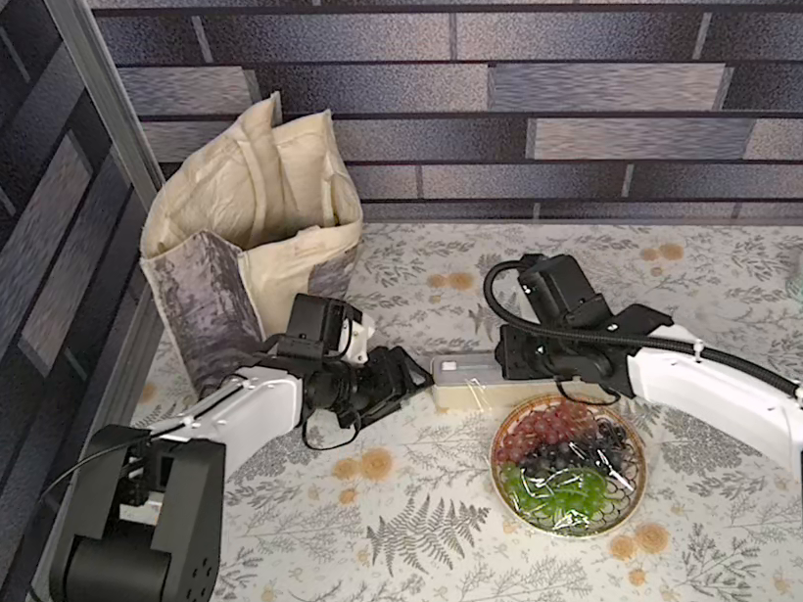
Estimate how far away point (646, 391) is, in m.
0.64
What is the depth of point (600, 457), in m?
0.90
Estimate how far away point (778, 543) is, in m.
0.89
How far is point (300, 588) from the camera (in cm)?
85.3
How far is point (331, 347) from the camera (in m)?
0.79
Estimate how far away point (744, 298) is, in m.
1.14
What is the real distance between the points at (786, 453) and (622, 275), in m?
0.66
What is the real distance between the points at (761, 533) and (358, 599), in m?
0.51
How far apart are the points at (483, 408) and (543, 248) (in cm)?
36.1
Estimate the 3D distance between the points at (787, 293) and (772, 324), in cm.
7.0
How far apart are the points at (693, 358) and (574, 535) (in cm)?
34.9
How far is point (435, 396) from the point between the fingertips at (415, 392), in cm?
6.2
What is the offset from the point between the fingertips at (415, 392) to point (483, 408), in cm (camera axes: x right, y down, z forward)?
9.0, 2.4, 1.4
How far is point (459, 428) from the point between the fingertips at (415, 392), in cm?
9.6
